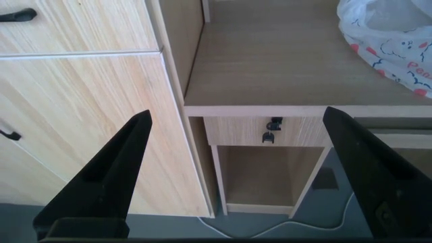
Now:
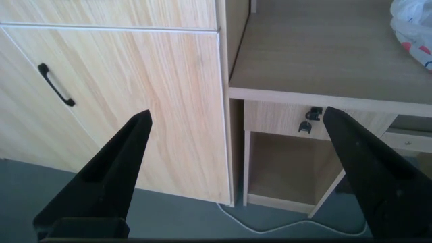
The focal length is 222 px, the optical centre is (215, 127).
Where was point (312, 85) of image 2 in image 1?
[269, 95]
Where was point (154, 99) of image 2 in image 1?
[108, 124]
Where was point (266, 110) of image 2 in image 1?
[228, 124]
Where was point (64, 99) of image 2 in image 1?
[6, 134]
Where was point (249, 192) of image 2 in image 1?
[227, 201]
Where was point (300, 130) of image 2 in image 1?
[263, 140]
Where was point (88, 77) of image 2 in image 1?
[29, 108]
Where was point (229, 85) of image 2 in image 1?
[185, 103]
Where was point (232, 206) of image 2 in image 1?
[212, 217]
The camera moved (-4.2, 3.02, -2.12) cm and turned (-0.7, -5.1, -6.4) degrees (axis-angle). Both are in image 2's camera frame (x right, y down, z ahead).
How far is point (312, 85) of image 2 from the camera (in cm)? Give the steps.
Match in image 1: (269, 95)
Lens distortion: small
With the camera's turn undone = (269, 95) rotated by (0.7, 5.1, 6.4) degrees = (294, 99)
Disparity in x = 294 - 312 = -18 px
Pixels from centre = 294 - 215 = 79 px
Depth = (focal length * move right - pixels from centre * move ahead) / disparity = (222 * (-4.2) - 79 * (-2.12)) / (-18) = (-932.4 - (-167.48)) / (-18) = -764.92 / (-18) = 42.5 cm
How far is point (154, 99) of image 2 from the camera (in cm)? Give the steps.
Match in image 1: (108, 124)
Lens distortion: small
With the camera's turn undone = (108, 124) rotated by (0.7, 5.1, 6.4) degrees = (132, 111)
Disparity in x = 132 - 154 = -22 px
Pixels from centre = 132 - 215 = -83 px
Depth = (focal length * move right - pixels from centre * move ahead) / disparity = (222 * (-4.2) - (-83) * (-2.12)) / (-22) = (-932.4 - 175.96) / (-22) = -1108.36 / (-22) = 50.4 cm
